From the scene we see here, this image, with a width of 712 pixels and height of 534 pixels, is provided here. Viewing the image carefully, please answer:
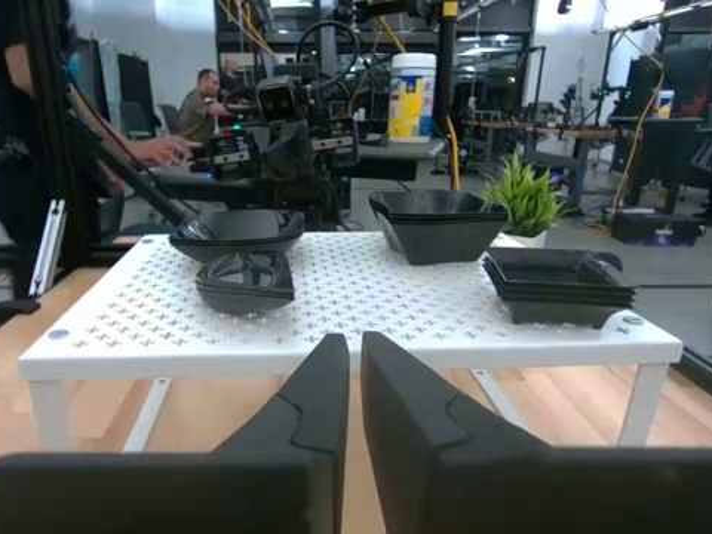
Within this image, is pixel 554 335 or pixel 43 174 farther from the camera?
pixel 43 174

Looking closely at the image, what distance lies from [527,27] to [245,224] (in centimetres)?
536.4

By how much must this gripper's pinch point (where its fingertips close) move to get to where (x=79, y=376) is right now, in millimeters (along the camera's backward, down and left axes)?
(-100, 31, 128)

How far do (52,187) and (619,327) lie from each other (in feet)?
2.392

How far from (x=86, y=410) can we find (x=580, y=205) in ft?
17.114

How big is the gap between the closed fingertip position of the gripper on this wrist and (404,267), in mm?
239

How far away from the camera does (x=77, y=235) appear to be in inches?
27.34

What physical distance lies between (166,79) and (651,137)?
448.9 centimetres

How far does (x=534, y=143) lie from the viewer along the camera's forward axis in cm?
522.2

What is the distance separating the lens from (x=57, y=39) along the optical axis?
615 millimetres

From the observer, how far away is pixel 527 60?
4906mm

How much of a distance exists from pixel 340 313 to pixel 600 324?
134 mm

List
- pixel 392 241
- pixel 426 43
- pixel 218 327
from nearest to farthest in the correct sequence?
pixel 218 327
pixel 392 241
pixel 426 43

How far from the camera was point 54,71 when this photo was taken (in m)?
0.621

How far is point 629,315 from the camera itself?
27.9 cm

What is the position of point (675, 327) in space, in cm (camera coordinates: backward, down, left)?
(-269.6, 32.0, -169.0)

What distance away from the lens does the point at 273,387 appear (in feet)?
1.422

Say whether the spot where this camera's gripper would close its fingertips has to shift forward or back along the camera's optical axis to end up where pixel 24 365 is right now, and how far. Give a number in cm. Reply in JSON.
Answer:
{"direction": "forward", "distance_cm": 9.6}

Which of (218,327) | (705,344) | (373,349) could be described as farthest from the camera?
(705,344)

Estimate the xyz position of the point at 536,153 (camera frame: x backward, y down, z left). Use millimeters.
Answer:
(-5220, -1192, -1873)

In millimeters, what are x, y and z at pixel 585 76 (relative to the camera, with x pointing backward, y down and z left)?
(-4797, -1828, -2180)

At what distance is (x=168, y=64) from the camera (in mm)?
4718

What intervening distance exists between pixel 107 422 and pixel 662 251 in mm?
4444

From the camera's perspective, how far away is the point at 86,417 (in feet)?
1.228

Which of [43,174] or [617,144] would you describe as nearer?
[43,174]

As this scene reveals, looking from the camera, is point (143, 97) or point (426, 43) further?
point (143, 97)

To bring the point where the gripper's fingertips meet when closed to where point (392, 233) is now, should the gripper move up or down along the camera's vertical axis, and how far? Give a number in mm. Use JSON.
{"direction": "up", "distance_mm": 43}
